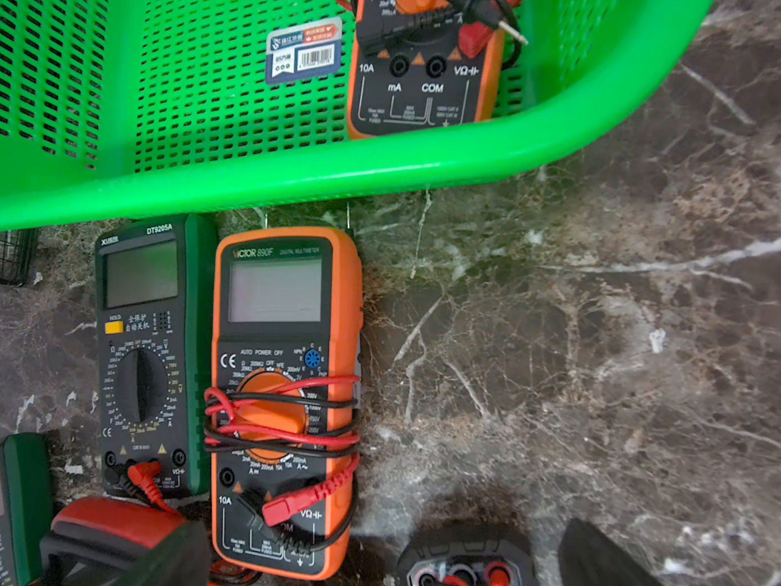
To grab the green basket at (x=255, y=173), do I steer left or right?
Left, no doubt.
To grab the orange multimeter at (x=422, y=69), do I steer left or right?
Right, no doubt.
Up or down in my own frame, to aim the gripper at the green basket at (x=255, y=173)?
Move the gripper up.
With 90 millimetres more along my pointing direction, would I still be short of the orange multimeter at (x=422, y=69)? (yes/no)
yes
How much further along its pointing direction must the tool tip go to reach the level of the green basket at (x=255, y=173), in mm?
About 88 millimetres along the axis.
